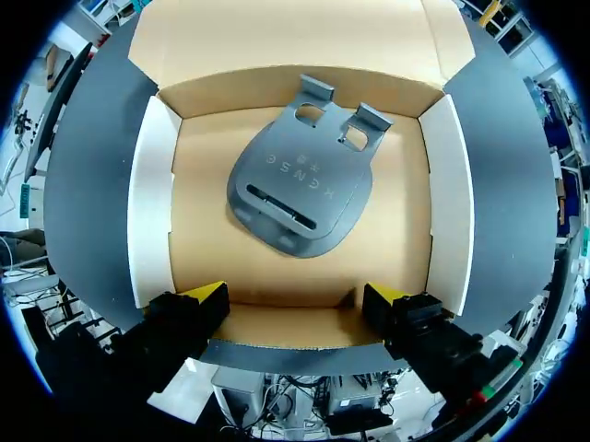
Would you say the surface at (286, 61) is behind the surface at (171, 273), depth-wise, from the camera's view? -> no
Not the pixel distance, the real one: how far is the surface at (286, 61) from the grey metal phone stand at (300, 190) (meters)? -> about 0.07 m
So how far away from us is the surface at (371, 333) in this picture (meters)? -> about 0.08 m
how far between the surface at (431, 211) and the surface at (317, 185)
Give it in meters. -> about 0.08 m
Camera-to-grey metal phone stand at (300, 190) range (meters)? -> about 0.10 m
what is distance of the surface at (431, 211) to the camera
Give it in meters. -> about 0.11 m
